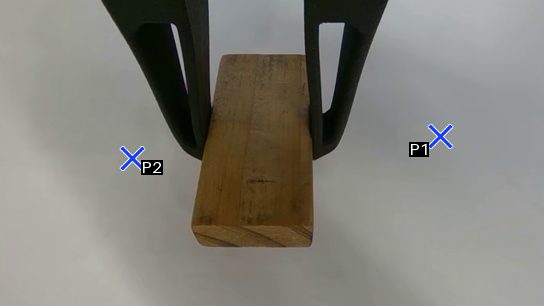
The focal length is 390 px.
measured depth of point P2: 16.1 centimetres
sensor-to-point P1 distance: 15.3 centimetres
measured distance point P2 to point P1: 12.4 centimetres
